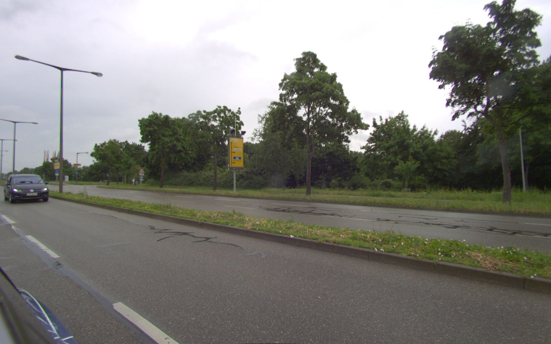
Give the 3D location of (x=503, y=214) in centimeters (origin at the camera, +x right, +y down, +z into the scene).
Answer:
(1060, 193, 1305)

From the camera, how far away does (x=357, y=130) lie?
2255 cm

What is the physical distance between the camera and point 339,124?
71.7 feet

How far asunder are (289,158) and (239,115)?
322 inches

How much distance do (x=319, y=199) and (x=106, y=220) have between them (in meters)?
13.6

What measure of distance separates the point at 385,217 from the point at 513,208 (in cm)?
705

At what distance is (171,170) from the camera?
56.3 meters

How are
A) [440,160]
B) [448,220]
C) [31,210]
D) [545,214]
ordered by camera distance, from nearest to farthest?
[448,220]
[545,214]
[31,210]
[440,160]

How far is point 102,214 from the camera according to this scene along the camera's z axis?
446 inches

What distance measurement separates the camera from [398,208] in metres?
16.0

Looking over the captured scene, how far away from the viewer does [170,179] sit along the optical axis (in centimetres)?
4913

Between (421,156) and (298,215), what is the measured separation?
2746 centimetres

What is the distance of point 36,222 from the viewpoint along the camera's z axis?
9.49m

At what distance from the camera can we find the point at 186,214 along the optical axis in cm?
954

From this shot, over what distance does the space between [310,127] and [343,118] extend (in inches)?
130

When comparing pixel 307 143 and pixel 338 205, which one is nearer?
pixel 338 205

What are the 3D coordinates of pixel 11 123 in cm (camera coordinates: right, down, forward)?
(-4036, -726, 4445)

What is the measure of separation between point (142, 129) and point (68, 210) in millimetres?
25111

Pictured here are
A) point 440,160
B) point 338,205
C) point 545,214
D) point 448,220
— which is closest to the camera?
point 448,220

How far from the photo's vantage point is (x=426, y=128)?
35827 millimetres

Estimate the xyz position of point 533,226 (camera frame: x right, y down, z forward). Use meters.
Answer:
(8.30, 1.70, 9.08)

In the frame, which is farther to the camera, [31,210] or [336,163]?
[336,163]

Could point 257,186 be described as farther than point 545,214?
Yes
